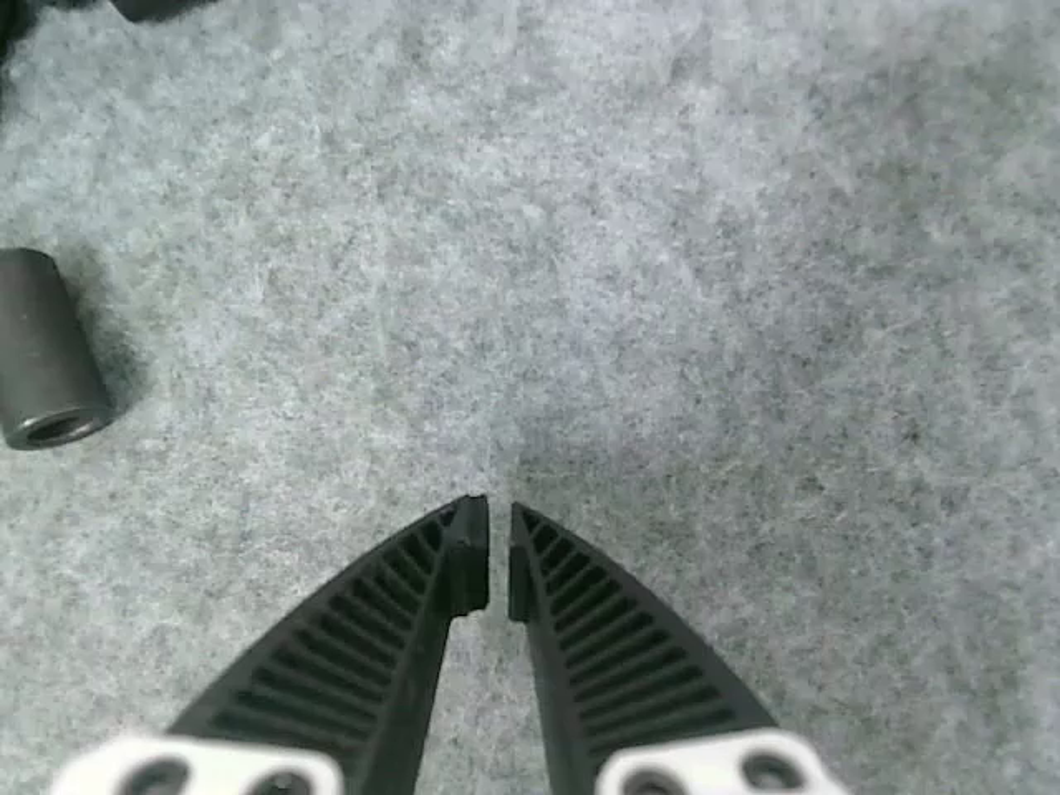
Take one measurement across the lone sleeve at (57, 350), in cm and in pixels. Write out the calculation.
Actual size ≈ 3.5 cm
Edge pixels: (57, 265), (57, 444)
Size in pixels = 444 - 265 = 179 px
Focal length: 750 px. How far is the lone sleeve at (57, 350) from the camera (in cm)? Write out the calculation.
Depth = focal length × actual size / size in pixels = 750 × 3.5 / 179 = 14.7 cm
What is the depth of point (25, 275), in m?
0.138
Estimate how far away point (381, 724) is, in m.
0.078
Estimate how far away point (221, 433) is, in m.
0.142
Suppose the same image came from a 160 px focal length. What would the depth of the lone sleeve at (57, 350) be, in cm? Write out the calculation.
Depth = focal length × actual size / size in pixels = 160 × 3.5 / 179 = 3.1 cm
